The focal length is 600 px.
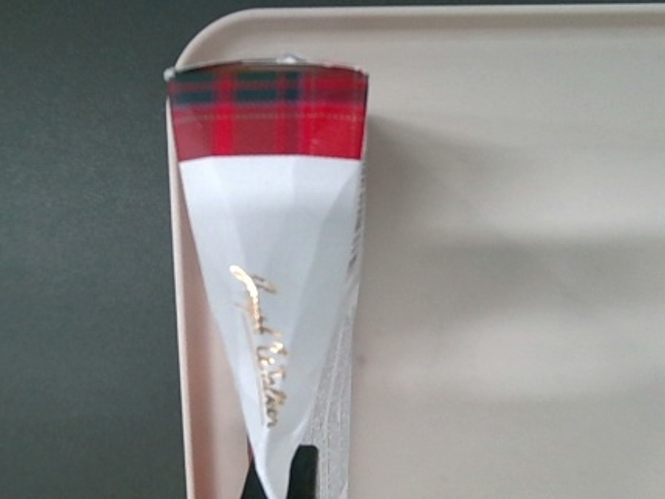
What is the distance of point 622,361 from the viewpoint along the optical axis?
23.7 cm

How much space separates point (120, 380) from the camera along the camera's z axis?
23.6 centimetres

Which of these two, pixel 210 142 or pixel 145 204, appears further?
pixel 145 204

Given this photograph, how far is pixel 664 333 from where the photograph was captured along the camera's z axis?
0.776ft

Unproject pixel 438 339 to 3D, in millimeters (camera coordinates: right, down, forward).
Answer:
(42, 35, 235)

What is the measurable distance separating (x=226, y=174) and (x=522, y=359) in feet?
0.518

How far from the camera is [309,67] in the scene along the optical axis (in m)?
0.128

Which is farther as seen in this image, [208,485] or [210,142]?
[208,485]

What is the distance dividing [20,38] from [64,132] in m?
0.037

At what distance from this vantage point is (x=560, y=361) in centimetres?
23.7

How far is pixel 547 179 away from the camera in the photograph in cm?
23.1

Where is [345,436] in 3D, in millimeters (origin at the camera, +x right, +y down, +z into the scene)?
(5, 72, 230)

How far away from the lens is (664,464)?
0.241 metres

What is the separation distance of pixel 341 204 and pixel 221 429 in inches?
5.63

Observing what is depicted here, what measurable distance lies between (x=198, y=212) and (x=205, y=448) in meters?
0.140

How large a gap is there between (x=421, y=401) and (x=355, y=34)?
14.2 centimetres

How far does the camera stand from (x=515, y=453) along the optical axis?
240 mm

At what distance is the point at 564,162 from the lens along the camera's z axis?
23.0 cm

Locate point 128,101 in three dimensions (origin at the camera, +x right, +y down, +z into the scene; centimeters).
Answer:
(-7.7, -5.5, 22.7)

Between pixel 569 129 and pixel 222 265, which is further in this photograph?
pixel 569 129

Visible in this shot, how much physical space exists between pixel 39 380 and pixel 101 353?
28mm
